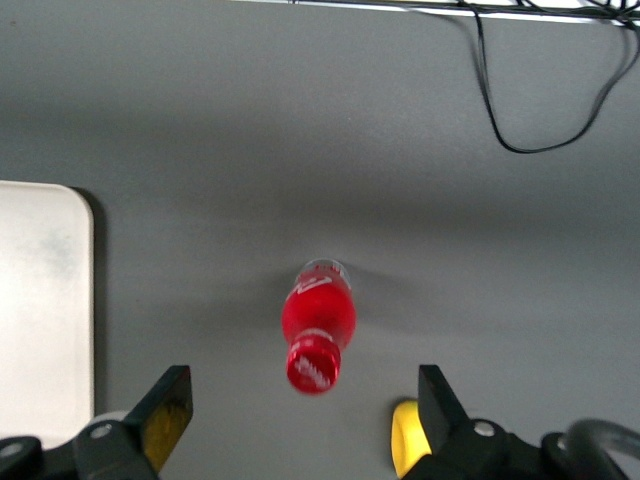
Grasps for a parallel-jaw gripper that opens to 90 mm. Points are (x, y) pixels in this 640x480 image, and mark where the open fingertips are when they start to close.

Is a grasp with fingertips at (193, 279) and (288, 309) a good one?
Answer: No

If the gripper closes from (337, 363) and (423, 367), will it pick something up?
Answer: No

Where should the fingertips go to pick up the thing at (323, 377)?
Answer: [[272, 342], [358, 351]]

